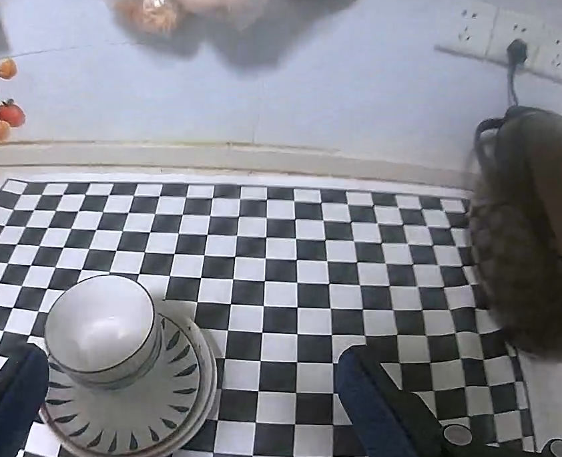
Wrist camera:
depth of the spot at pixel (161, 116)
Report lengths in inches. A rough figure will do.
24 inches
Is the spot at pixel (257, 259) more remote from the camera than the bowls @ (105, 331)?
yep
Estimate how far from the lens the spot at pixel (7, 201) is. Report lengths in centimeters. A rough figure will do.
58 centimeters
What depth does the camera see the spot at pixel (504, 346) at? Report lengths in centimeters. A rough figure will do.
48 centimeters
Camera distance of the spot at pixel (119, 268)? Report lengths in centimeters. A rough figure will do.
51 centimeters
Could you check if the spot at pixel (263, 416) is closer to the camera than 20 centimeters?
nope
